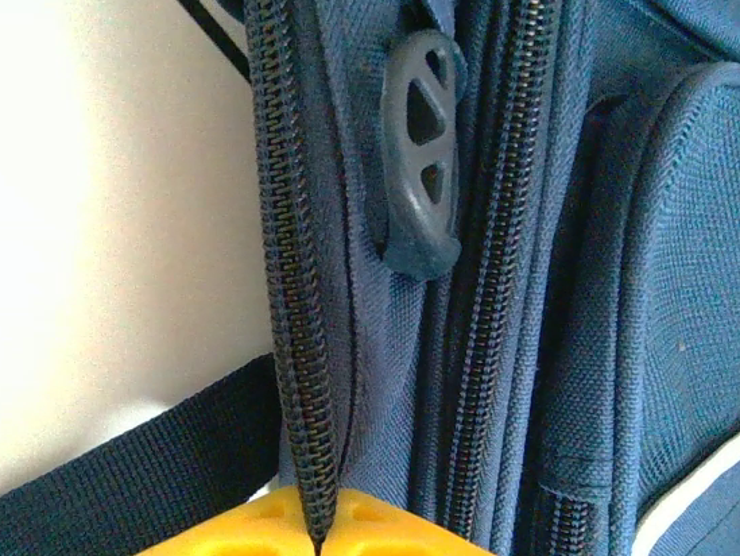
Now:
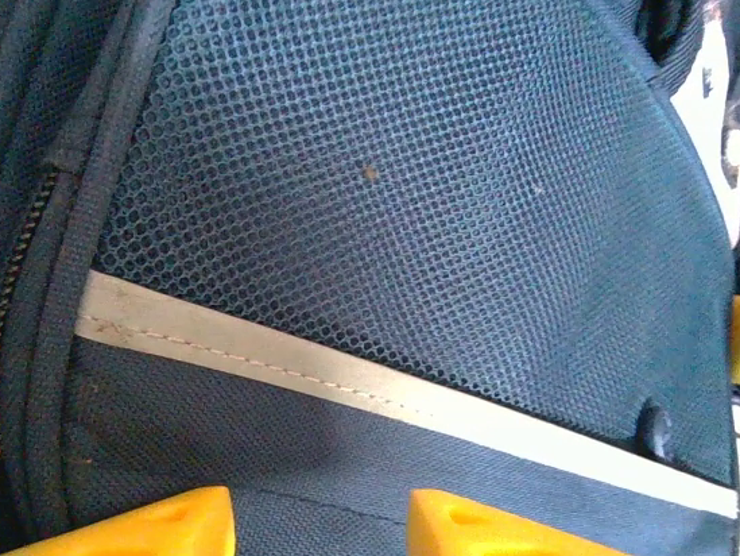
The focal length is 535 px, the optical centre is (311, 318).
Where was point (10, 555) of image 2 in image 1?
on the gripper
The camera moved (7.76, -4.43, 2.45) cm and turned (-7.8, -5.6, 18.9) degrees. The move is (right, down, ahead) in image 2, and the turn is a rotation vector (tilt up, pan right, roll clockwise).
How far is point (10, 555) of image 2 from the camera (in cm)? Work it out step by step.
Same point in image 1: it moves with the camera, so can't triangulate
Depth by eye ≈ 6.8 cm
